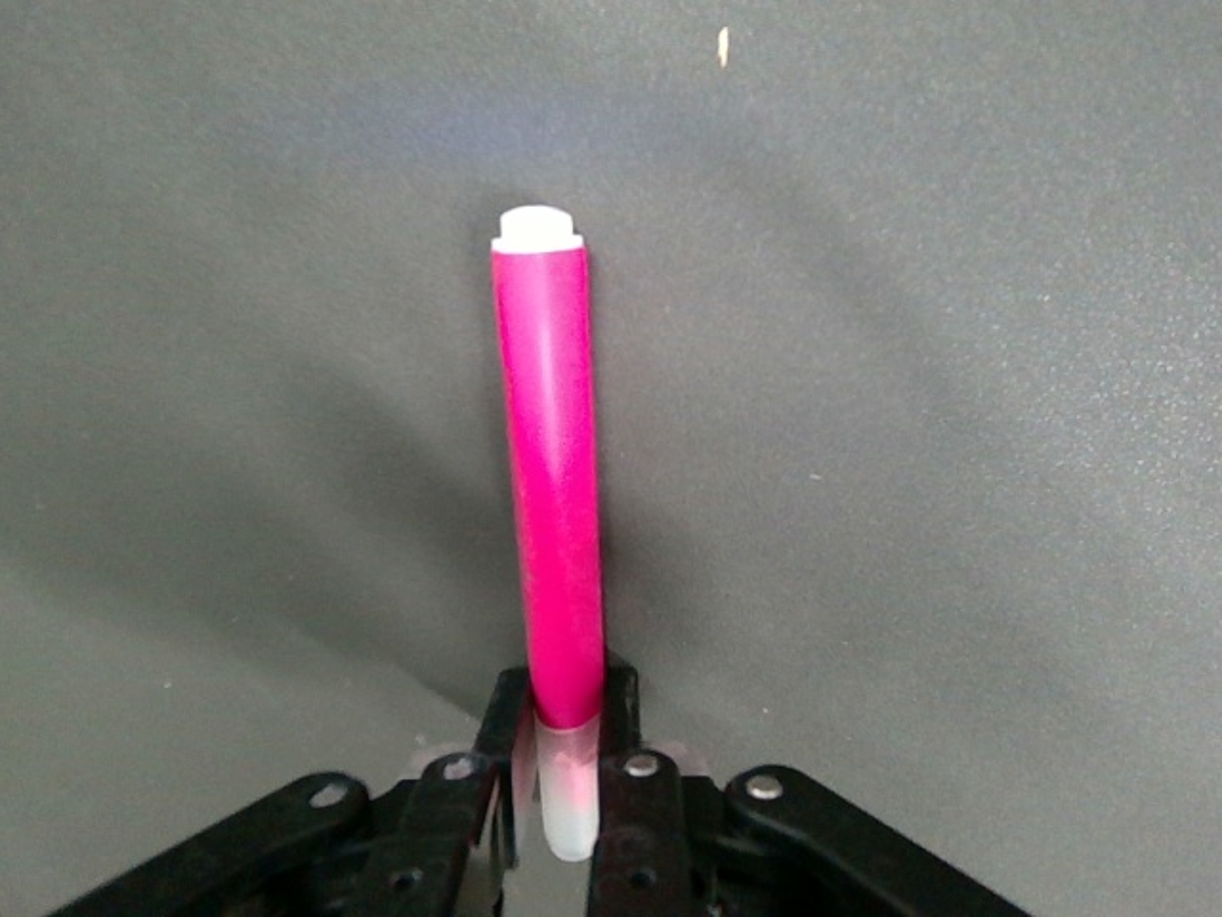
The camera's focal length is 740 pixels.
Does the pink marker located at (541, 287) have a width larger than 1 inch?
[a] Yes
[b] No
[b] No
